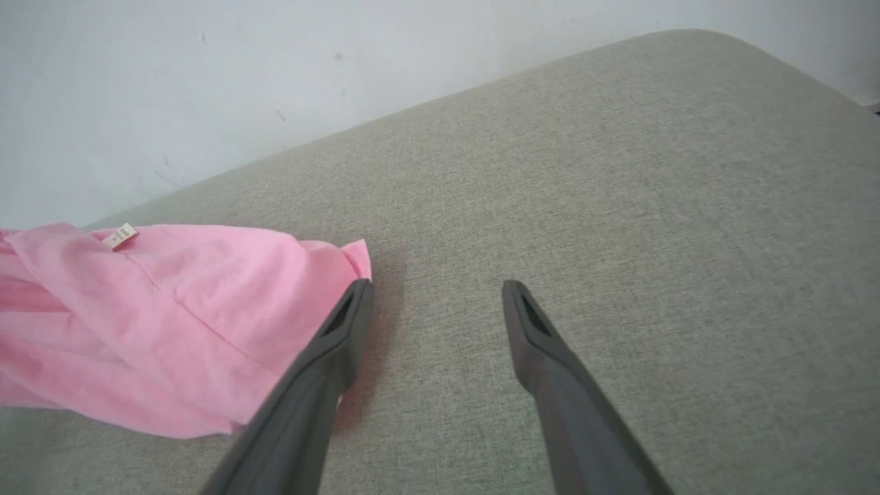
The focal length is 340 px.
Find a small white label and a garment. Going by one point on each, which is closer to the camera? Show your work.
Small white label: at (124, 238), depth: about 21.6 cm
Garment: at (157, 328), depth: about 16.6 cm
Comparison: 16.6 < 21.6
Closer: garment
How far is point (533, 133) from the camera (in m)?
0.287
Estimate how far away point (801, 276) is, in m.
0.163
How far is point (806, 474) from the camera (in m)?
0.121
